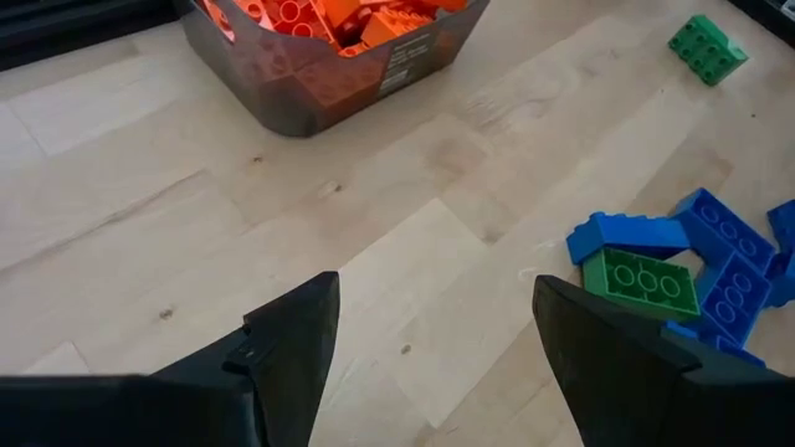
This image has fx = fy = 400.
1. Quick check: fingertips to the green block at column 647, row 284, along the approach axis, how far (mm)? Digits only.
129
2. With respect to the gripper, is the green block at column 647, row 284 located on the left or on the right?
right
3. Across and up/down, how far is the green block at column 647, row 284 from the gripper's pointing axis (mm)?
right 145, down 64
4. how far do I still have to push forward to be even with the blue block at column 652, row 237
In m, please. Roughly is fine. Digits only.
0.14
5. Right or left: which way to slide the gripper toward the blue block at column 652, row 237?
right
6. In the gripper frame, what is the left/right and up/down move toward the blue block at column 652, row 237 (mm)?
right 148, down 36
